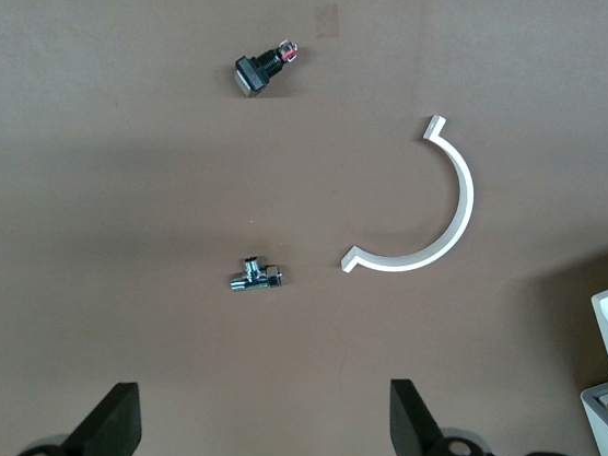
> I need to know which of point [327, 394] and point [284, 49] is farther from the camera.
point [327, 394]
> If I drew a straight line from point [6, 140] to point [291, 354], how long would it be (centimetres)?
41.6 centimeters
> How far away from the viewer does point [6, 140] sit (centimetres)?
46.0 centimeters
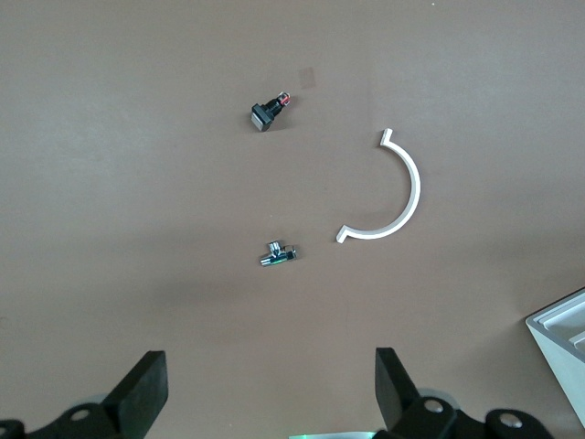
> If I drew a straight line from point [33, 283] to point [458, 170], how long would it be (centimetres)?
76.0 centimeters
> How far away from the viewer does point [98, 98] sit (centimetres)?
56.5 centimeters
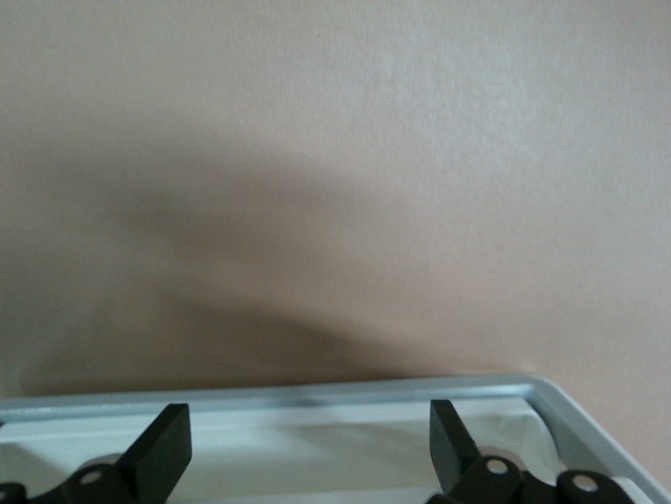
> If I drew a straight line from point [409, 270] to point [142, 278], how long would it be (centimetres)?
12.5 centimeters
> How far away from the viewer does point [361, 297] sit (centimetres)?
19.4 centimeters
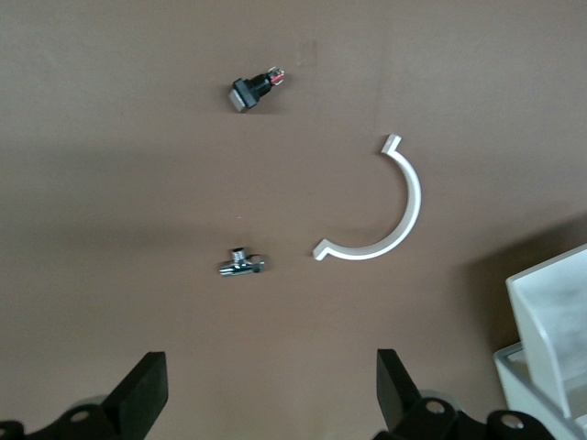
> If I drew a straight line from point [526, 247] to point [53, 192], how long would it be (centimetres)?
67.3 centimeters
> How far away from the viewer does point [148, 373] sit (centimetres)?
13.1 centimeters
